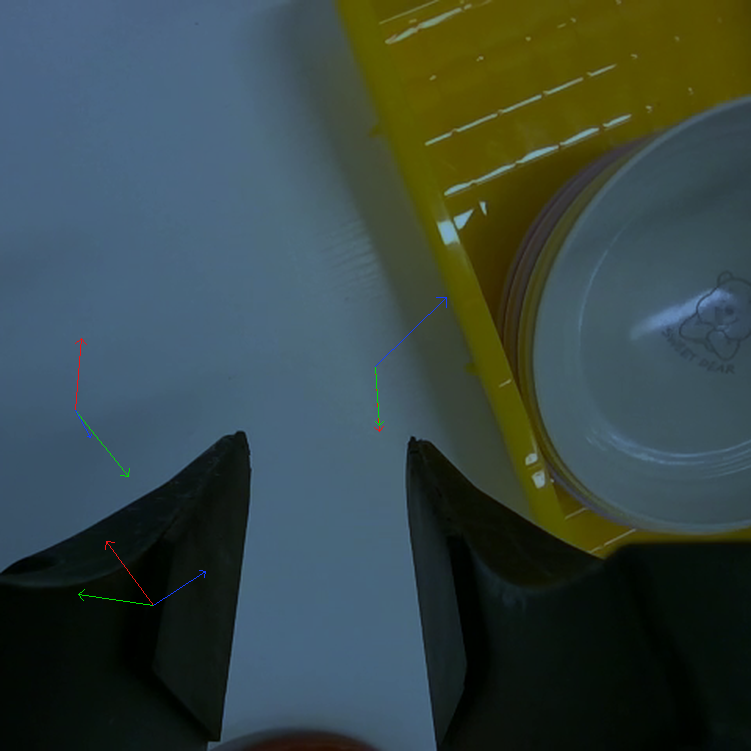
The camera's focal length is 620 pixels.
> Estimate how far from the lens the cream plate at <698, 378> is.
Depth: 0.288 m.
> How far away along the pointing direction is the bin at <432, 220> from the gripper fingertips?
0.130 m forward.
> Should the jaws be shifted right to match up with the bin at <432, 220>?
Yes
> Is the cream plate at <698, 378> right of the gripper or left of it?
Right.
